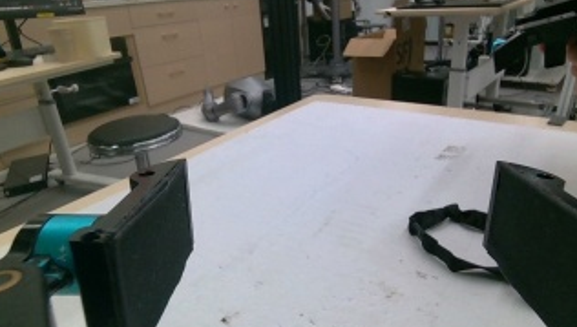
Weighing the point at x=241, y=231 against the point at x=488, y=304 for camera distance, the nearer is the point at x=488, y=304.
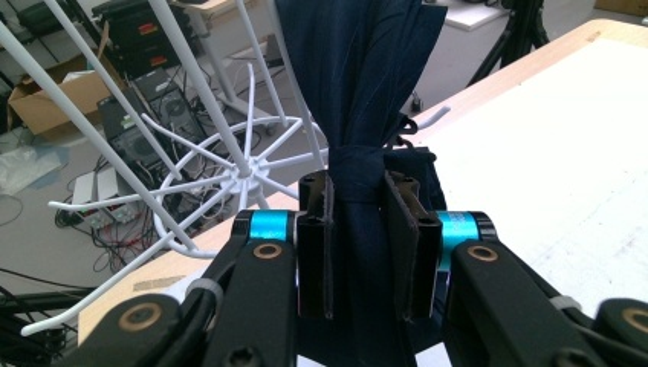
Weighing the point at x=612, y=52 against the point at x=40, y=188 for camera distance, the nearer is the point at x=612, y=52.
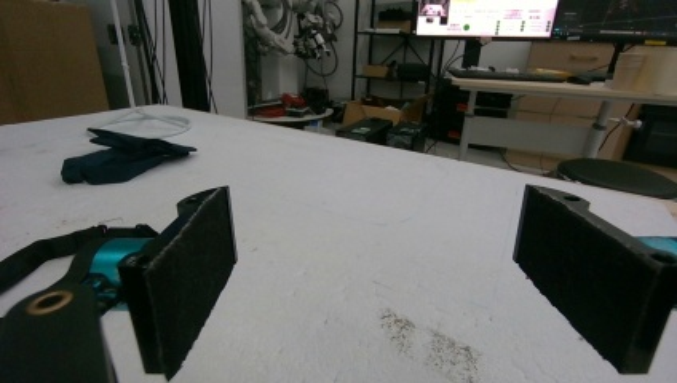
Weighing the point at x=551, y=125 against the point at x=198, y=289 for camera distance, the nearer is the point at x=198, y=289.
